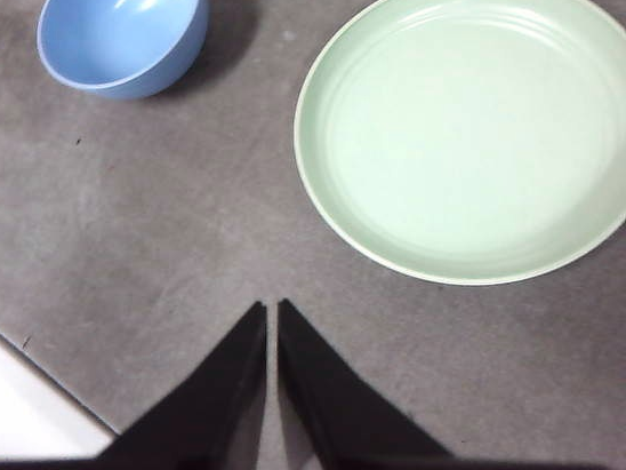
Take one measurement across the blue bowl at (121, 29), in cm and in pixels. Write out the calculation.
Physical size ≈ 13.1 cm
Opposite edges: (40, 14), (207, 14)
Size in the image = 207 - 40 = 167 px
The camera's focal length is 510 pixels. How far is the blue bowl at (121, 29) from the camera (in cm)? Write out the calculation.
Distance = focal length × physical size / size in the image = 510 × 13.1 / 167 = 40.0 cm
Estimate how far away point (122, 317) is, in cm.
35.5
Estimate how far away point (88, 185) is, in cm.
40.1
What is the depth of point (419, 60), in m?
0.346
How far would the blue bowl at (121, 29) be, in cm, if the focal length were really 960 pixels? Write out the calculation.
Distance = focal length × physical size / size in the image = 960 × 13.1 / 167 = 75.3 cm
